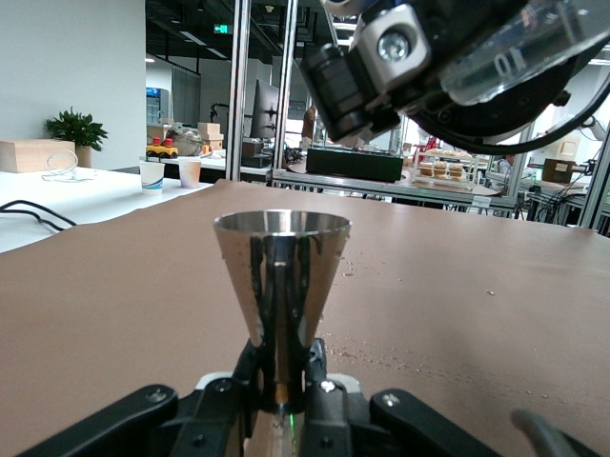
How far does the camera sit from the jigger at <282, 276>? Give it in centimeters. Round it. 11 centimeters
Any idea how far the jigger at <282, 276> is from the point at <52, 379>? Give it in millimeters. 270 millimeters
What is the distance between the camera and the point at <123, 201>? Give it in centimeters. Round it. 89 centimeters
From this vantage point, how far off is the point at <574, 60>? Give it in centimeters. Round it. 18 centimeters
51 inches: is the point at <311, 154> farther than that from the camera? yep
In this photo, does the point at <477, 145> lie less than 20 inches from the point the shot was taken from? yep
